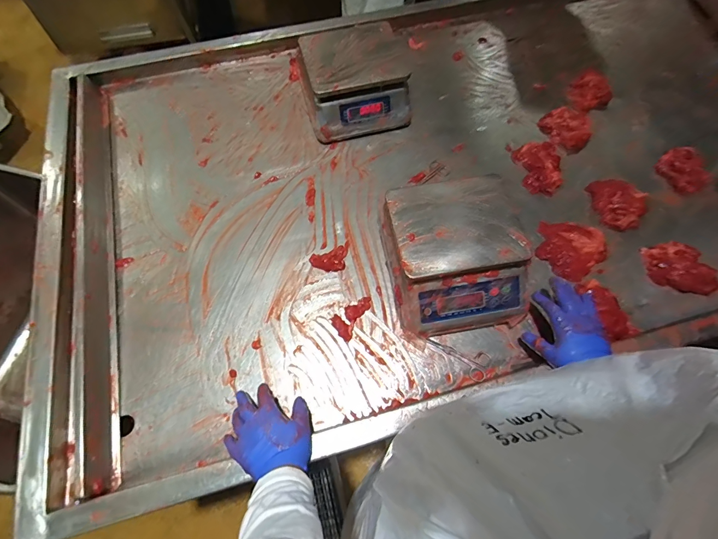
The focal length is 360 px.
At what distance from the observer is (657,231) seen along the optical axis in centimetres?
74.8

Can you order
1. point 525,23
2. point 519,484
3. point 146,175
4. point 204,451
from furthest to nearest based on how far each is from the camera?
point 525,23 → point 146,175 → point 204,451 → point 519,484

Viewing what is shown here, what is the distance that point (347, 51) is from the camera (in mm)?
808

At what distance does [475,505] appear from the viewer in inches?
8.00

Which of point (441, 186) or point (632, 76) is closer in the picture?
point (441, 186)

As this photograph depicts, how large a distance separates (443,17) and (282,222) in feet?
2.371

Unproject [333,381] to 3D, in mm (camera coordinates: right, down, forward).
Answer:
(-47, 205, 663)

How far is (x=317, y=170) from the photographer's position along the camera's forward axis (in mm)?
857

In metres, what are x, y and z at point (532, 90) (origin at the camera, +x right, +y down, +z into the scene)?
(0.433, -0.447, 0.901)

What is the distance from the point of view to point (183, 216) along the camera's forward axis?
0.807 meters

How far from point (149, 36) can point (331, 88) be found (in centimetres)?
160.8

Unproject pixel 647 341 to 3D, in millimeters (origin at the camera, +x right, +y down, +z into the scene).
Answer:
(495, 123, 620)

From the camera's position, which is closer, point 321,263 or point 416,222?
point 416,222

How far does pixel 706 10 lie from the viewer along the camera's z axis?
859mm

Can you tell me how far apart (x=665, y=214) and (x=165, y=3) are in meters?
2.155

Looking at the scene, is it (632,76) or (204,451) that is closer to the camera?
(204,451)

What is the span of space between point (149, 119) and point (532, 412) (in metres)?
1.038

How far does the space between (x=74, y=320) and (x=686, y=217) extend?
1.214 metres

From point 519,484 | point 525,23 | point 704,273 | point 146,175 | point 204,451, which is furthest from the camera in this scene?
point 525,23

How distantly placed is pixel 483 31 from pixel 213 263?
915 millimetres

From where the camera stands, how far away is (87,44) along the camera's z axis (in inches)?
68.73

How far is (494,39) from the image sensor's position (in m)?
0.965

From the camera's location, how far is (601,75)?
86.3cm
